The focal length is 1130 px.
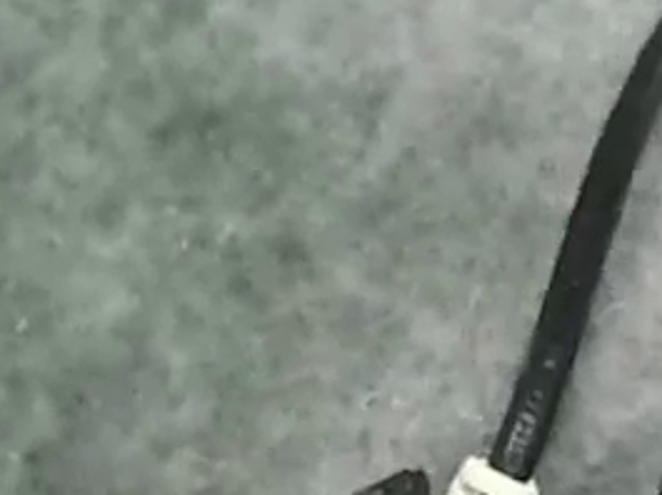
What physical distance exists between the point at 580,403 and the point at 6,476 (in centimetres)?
7.2

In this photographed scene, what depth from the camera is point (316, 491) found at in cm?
14.3

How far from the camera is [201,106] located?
0.137m

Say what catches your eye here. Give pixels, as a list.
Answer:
- black cord (625, 133)

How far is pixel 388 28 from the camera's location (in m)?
0.134

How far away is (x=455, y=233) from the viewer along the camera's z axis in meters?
0.136

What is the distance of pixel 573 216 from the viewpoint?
0.128 m

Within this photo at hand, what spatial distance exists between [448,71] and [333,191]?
0.020m

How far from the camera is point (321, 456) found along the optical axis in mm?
142

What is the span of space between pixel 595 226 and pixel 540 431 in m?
0.026

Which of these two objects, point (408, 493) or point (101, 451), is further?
point (101, 451)

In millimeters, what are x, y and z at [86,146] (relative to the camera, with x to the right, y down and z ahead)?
(-28, -12, 139)

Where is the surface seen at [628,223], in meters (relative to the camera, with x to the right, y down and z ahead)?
(0.035, -0.003, 0.131)

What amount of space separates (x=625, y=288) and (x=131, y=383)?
61 millimetres

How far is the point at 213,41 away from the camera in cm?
13.6

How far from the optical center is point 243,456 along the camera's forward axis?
0.468 feet
